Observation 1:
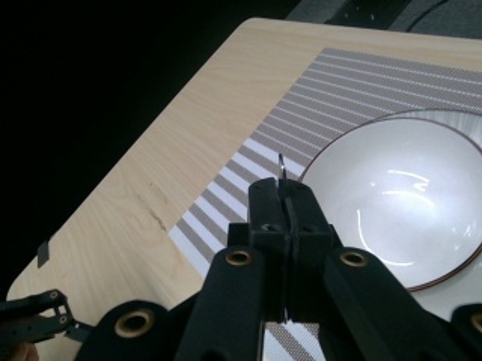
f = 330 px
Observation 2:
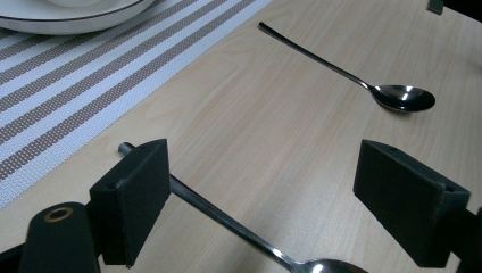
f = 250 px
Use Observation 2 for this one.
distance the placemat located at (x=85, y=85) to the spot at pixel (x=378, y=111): 24.7 centimetres
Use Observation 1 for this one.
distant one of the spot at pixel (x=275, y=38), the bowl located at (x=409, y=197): The spot at pixel (x=275, y=38)
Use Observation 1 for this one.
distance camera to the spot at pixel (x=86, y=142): 85.4 centimetres
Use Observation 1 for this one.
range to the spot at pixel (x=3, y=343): 24.2 centimetres
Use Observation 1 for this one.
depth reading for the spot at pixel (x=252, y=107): 42.3 centimetres
